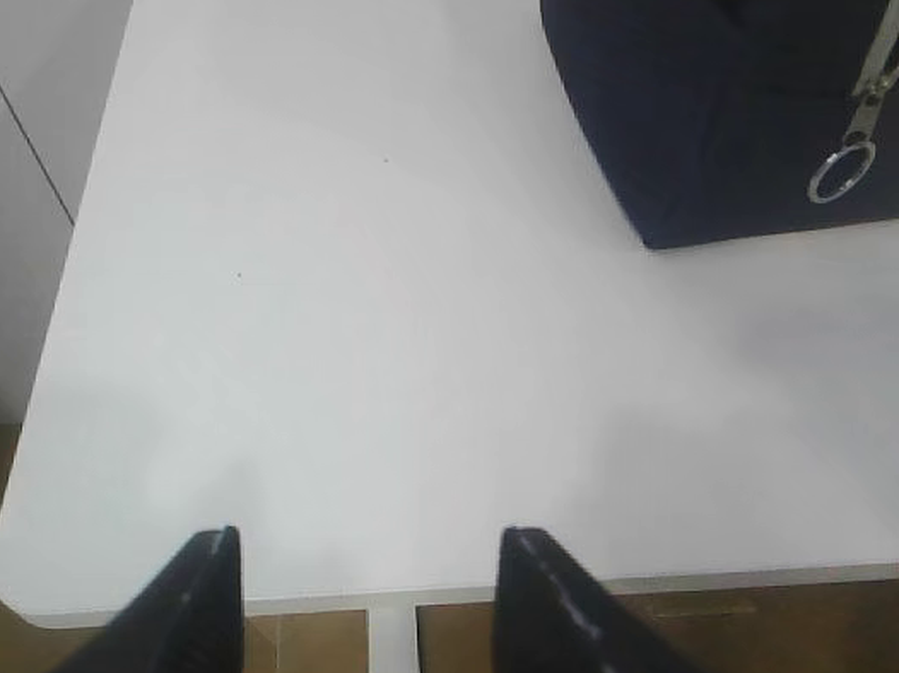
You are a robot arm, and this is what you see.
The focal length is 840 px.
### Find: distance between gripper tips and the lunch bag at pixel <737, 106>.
10.9 in.

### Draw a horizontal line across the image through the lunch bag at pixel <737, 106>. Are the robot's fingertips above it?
No.

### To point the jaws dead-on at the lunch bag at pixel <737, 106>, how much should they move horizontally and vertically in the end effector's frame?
Right: 5.6 in, up: 2.0 in.

